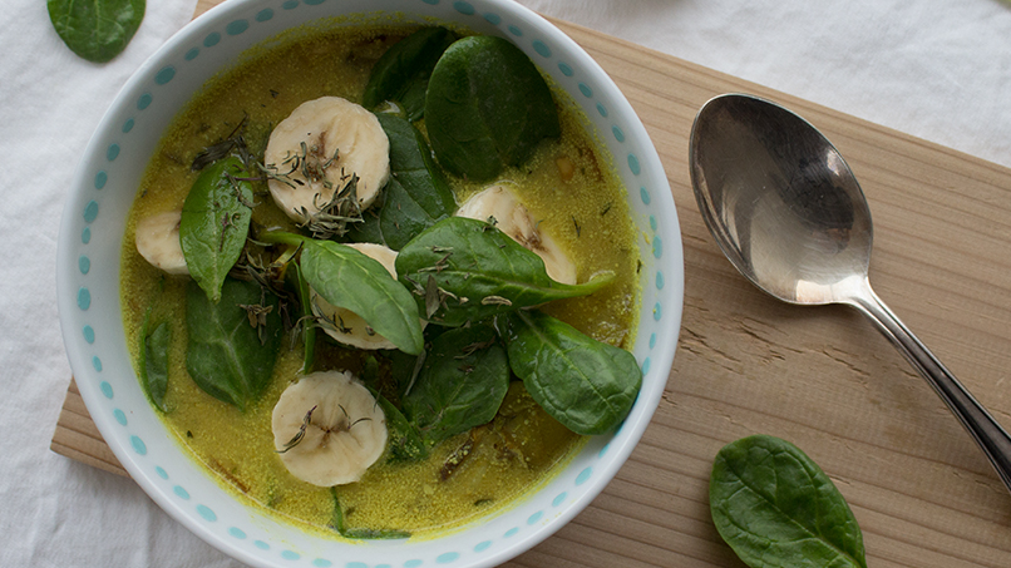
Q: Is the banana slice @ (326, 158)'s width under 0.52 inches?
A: no
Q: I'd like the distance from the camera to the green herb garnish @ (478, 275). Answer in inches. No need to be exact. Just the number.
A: 11
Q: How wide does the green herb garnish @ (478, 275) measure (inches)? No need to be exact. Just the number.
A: 1
